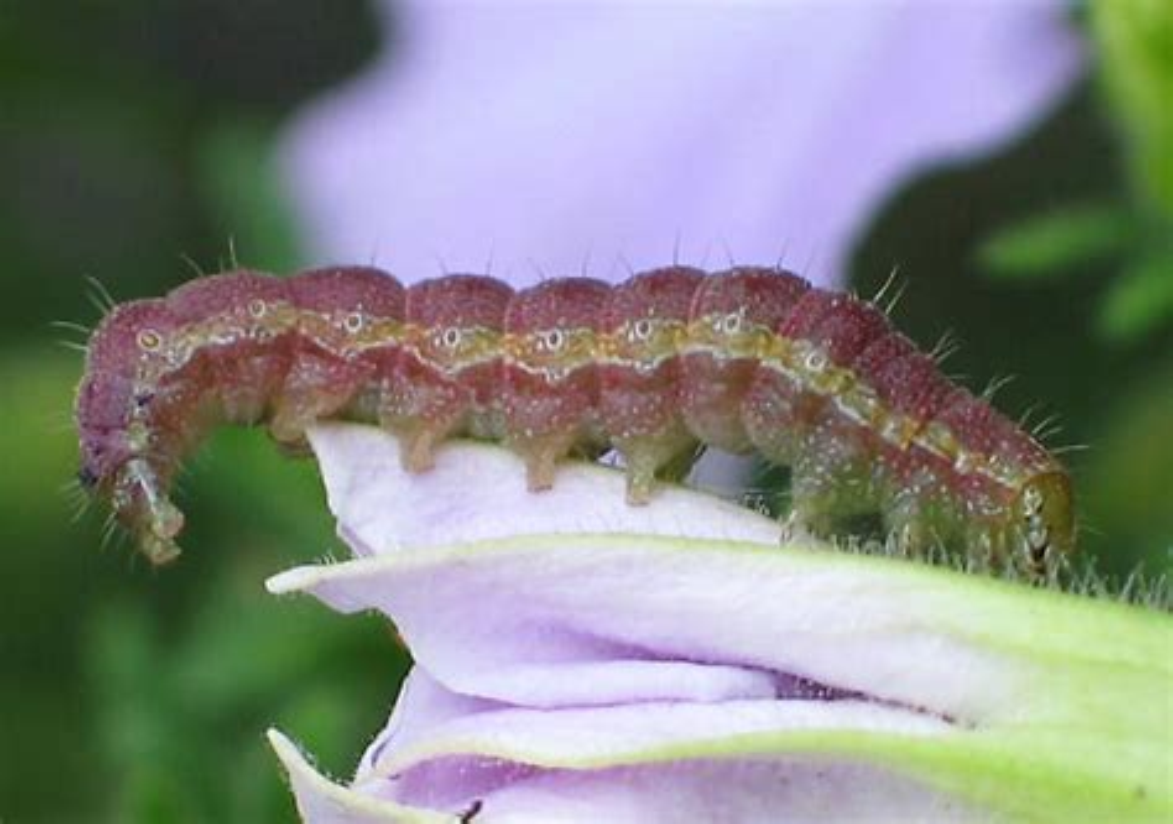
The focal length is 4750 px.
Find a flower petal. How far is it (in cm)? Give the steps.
Pixel: (498, 498)
Opposite edges: (325, 478), (780, 533)
Size in the image = sqrt((780 - 325)**2 + (533 - 478)**2) = 458 px
Real size ~ 1.4 cm
Depth = focal length * real size / size in the image = 4750 * 1.4 / 458 = 14.5 cm
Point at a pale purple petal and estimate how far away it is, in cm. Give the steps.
Pixel: (691, 661)
Opposite edges: (275, 587), (1151, 713)
Size in the image = sqrt((1151 - 275)**2 + (713 - 587)**2) = 885 px
Real size ~ 2.5 cm
Depth = focal length * real size / size in the image = 4750 * 2.5 / 885 = 13.4 cm
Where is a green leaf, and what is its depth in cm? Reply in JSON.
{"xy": [1057, 241], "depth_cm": 17.3}
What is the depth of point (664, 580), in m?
0.135
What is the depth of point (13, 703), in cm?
20.3
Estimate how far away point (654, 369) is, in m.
0.149
